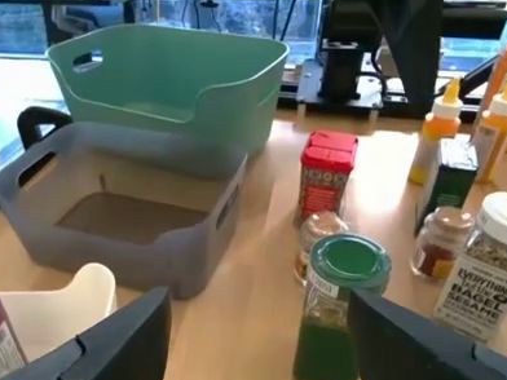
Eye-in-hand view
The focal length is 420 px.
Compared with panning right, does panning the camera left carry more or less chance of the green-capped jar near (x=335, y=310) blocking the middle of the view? less
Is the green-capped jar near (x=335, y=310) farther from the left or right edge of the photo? left
